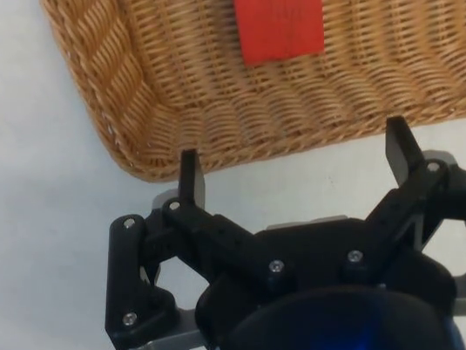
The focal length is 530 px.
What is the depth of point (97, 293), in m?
0.524
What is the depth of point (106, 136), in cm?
35.1
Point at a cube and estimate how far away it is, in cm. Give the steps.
Position in the image: (280, 28)
Edges: (239, 32), (323, 32)
Apparent span = 323 − 239 = 84 px
True span ≈ 4.9 cm
Depth = focal length × true span / apparent span = 530 × 4.9 / 84 = 30.9 cm
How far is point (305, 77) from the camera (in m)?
0.383
